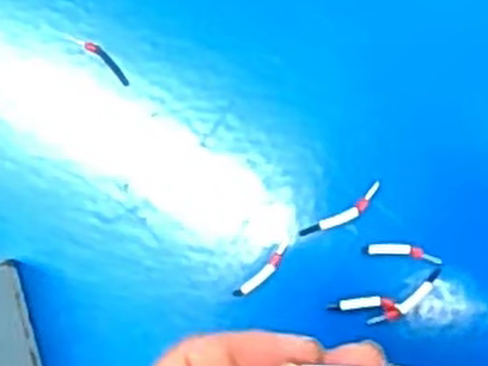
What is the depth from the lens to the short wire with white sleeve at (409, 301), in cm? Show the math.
Edges: (367, 324), (441, 270)
Real size parallel to the image plane ≈ 4.8 cm
Size in the image = √((441 − 367)² + (324 − 270)²) = 92 px
Focal length ≈ 910 px
Depth = focal length × real size ÷ size in the image = 910 × 4.8 ÷ 92 = 47.5 cm
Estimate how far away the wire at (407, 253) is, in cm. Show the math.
Edges: (363, 250), (442, 261)
Real size parallel to the image plane ≈ 4.3 cm
Size in the image = √((442 − 363)² + (261 − 250)²) = 80 px
Depth = focal length × real size ÷ size in the image = 910 × 4.3 ÷ 80 = 48.9 cm
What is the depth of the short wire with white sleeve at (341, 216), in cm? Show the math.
Edges: (297, 236), (380, 182)
Real size parallel to the image plane ≈ 5.3 cm
Size in the image = √((380 − 297)² + (236 − 182)²) = 99 px
Depth = focal length × real size ÷ size in the image = 910 × 5.3 ÷ 99 = 48.7 cm
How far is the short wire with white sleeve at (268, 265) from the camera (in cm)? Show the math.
Edges: (291, 240), (239, 296)
Real size parallel to the image plane ≈ 4.1 cm
Size in the image = √((291 − 239)² + (296 − 240)²) = 76 px
Depth = focal length × real size ÷ size in the image = 910 × 4.1 ÷ 76 = 49.1 cm
